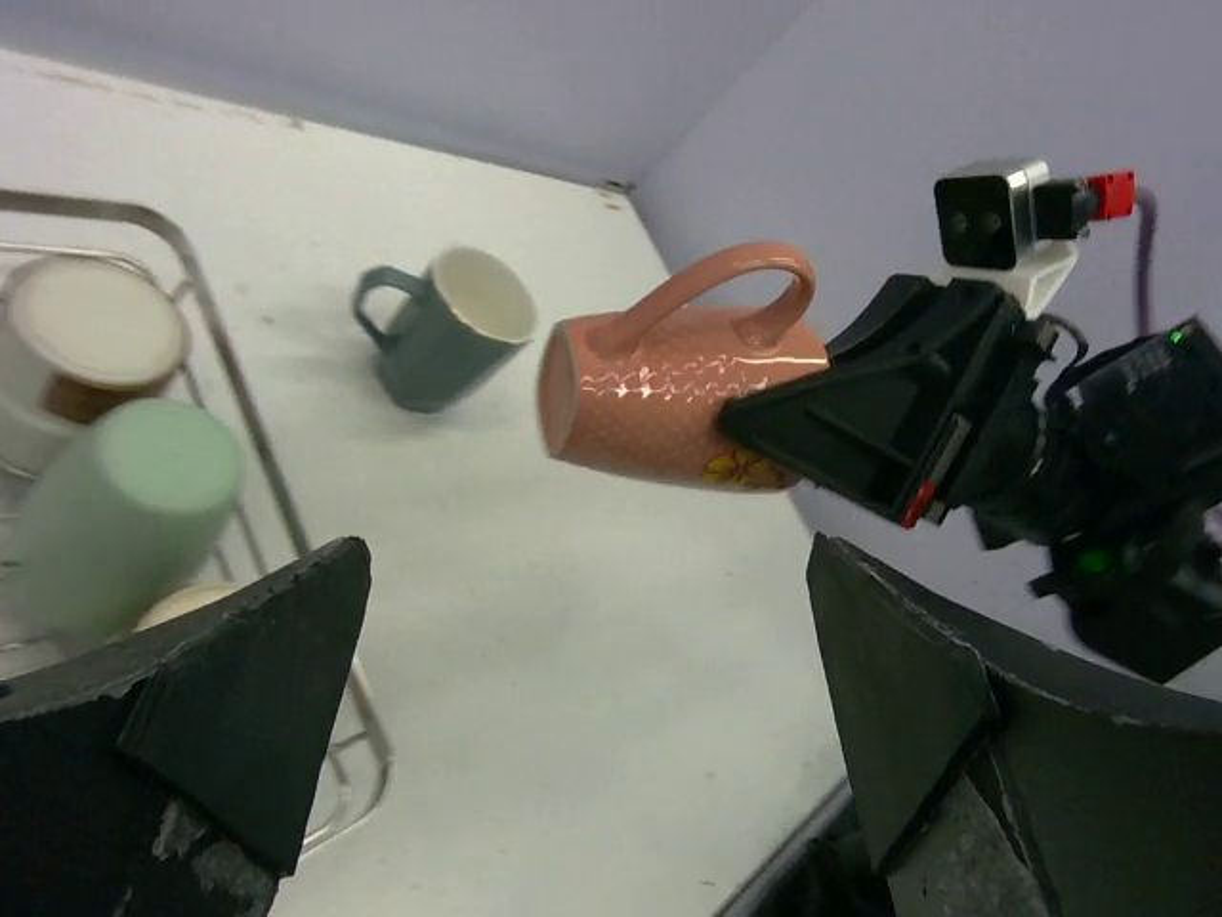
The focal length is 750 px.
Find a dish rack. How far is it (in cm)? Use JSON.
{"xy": [230, 363], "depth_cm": 35.1}
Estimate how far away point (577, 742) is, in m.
0.506
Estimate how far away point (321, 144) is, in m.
0.629
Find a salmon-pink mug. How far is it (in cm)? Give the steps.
Position in the image: (680, 375)
Opposite edges: (541, 367), (823, 367)
Size in the image = 823 - 541 = 282 px
Real size ≈ 11.2 cm
Depth = focal length × real size / size in the image = 750 × 11.2 / 282 = 29.8 cm
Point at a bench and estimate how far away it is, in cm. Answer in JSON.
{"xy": [478, 669], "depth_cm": 48.2}
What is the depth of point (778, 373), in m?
0.289
